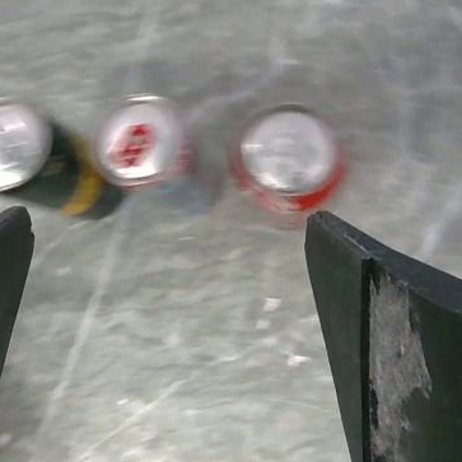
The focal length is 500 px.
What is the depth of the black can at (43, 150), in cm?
28.7
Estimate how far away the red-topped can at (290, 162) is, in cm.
27.4
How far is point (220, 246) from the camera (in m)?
0.382
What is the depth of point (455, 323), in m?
0.070
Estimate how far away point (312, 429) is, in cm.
33.9
